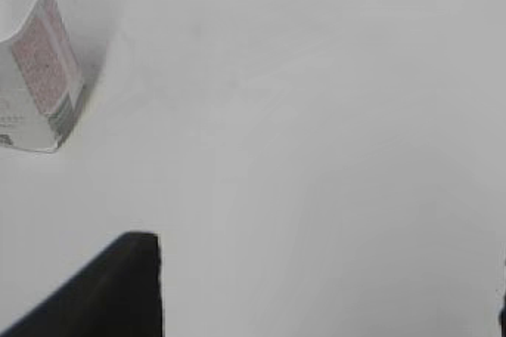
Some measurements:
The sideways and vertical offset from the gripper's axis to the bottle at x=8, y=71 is 16 cm to the left and 5 cm down.
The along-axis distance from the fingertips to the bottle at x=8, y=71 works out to 25 cm.
